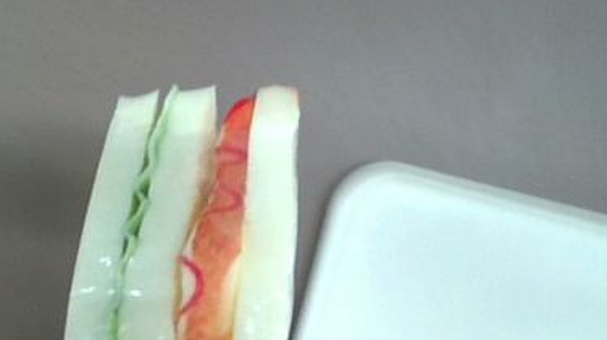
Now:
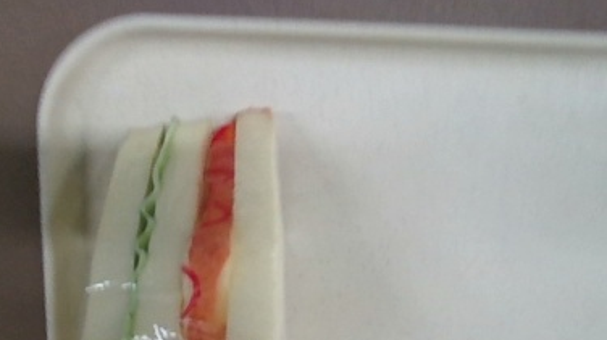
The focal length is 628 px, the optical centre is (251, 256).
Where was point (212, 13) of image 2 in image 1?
[429, 170]
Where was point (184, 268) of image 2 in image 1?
moved
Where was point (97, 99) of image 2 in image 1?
[359, 201]
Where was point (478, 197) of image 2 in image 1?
[542, 294]
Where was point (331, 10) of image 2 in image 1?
[490, 182]
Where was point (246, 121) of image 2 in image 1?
moved
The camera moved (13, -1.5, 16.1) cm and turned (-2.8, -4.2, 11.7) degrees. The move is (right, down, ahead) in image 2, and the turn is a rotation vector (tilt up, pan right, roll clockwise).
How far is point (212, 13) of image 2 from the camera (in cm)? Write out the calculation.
In image 1: (429, 170)
Lens distortion: small
Corrected for the turn = (429, 170) rotated by (2.8, 4.2, -11.7) degrees = (456, 96)
Parallax in x = 456 - 212 = 244 px
Pixels from centre = 456 - 251 = 205 px
Depth = (focal length * move right - pixels from centre * move ahead) / parallax = (628 * 13 - 205 * 16.1) / 244 = (8164 - 3300.5) / 244 = 4863.5 / 244 = 19.9 cm
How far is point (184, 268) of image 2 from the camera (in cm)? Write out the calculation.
In image 1: it moved, so can't triangulate
Depth by eye: about 15.3 cm
